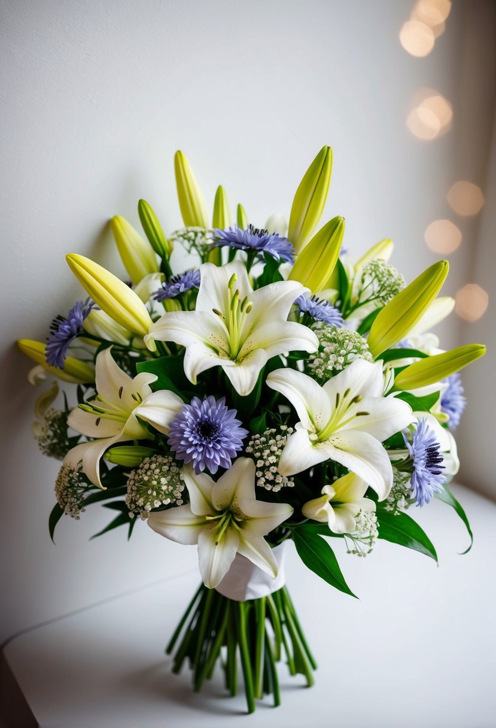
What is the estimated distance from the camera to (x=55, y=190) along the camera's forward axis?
78 cm

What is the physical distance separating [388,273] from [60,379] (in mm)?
462

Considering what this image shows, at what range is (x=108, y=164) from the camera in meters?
0.80

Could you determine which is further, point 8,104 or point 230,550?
point 8,104

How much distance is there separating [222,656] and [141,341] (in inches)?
19.6

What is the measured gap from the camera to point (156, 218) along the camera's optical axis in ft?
2.61

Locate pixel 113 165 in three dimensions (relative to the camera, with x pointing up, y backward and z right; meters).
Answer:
(0.28, -0.81, -0.19)

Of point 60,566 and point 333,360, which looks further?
point 60,566

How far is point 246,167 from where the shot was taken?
3.02 feet

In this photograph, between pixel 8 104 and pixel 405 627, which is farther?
pixel 405 627

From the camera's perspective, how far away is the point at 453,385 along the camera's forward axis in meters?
0.87

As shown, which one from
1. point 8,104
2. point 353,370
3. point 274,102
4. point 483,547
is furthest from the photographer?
point 483,547

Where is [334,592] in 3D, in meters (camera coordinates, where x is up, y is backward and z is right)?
(-0.40, -1.01, 0.15)

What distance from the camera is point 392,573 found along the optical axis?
105cm

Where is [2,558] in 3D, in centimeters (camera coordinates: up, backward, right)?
(-29, -87, -37)

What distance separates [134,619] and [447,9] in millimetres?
1183

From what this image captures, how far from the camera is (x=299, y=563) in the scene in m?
1.10

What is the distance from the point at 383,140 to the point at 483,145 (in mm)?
246

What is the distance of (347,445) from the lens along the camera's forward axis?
58 centimetres

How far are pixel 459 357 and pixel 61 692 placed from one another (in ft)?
2.32

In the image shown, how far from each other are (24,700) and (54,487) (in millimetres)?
293

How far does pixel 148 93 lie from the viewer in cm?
81

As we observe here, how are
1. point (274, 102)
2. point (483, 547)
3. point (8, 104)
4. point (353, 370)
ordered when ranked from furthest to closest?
point (483, 547) → point (274, 102) → point (8, 104) → point (353, 370)
